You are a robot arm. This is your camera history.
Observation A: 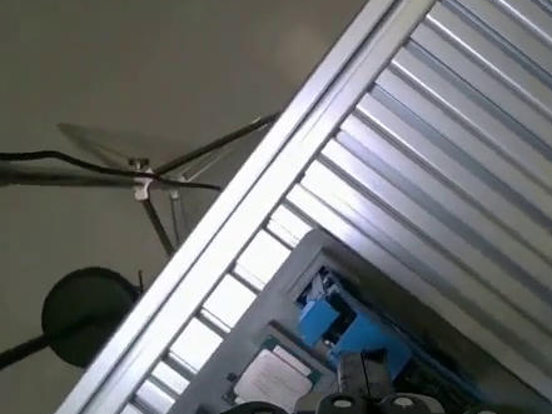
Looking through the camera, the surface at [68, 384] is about 125 centimetres away.
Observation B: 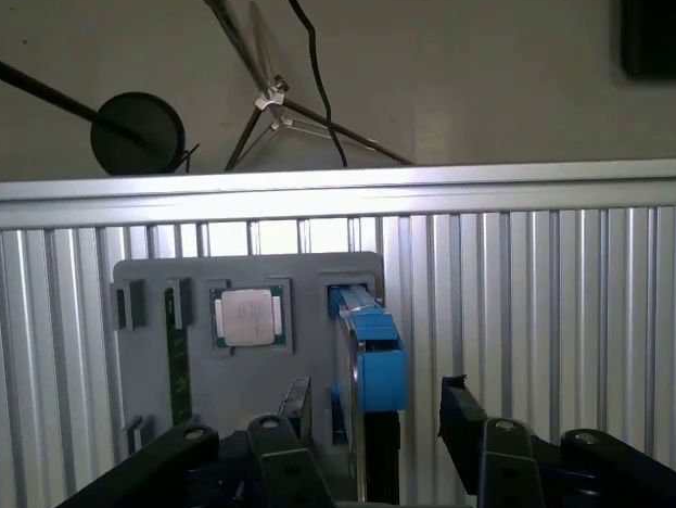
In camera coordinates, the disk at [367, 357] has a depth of 18 centimetres.
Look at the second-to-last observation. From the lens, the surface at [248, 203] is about 35 centimetres away.
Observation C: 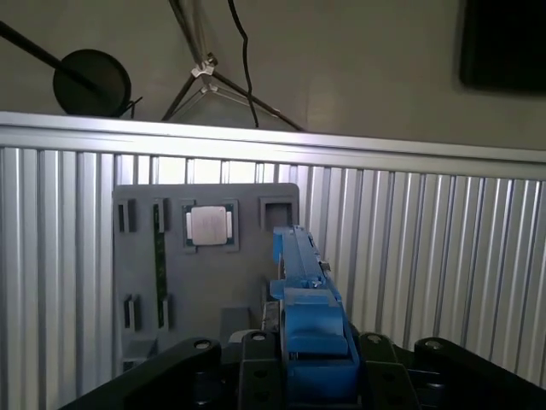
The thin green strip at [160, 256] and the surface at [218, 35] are 101 centimetres apart.
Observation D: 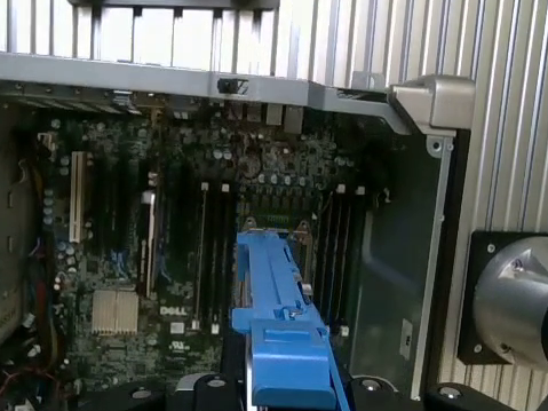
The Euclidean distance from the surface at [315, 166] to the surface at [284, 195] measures 4 centimetres.
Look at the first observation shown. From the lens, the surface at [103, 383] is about 36 centimetres away.
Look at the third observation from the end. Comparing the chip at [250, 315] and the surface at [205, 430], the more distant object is the chip at [250, 315].
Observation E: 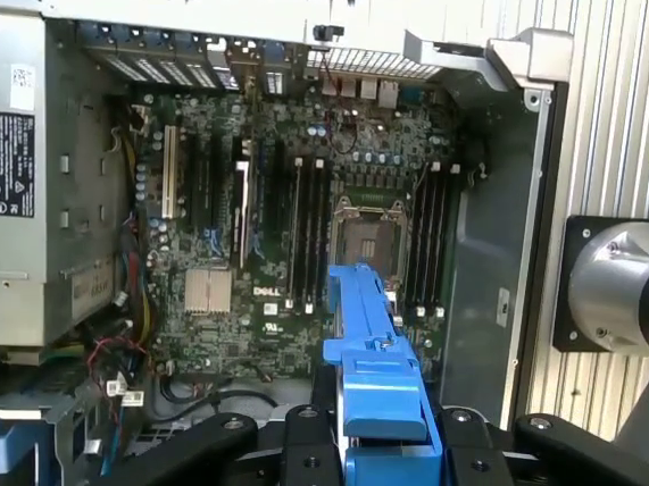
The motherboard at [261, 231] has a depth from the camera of 44 centimetres.
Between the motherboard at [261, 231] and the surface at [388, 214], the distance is 13 centimetres.
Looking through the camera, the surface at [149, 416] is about 46 centimetres away.
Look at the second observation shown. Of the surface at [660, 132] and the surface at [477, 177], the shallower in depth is the surface at [477, 177].
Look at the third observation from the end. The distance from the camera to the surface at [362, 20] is 120 centimetres.
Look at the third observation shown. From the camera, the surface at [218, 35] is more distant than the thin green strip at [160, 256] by 78 centimetres.
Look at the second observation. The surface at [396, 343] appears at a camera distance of 18 centimetres.
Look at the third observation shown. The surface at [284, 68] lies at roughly 118 centimetres from the camera.
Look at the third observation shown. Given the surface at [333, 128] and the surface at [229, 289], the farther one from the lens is the surface at [333, 128].
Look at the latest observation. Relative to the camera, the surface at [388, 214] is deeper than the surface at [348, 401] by 35 centimetres.
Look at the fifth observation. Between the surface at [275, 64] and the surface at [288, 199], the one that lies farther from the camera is the surface at [288, 199].
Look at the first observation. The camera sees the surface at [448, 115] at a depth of 33 centimetres.
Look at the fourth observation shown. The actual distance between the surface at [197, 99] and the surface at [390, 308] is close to 25 centimetres.
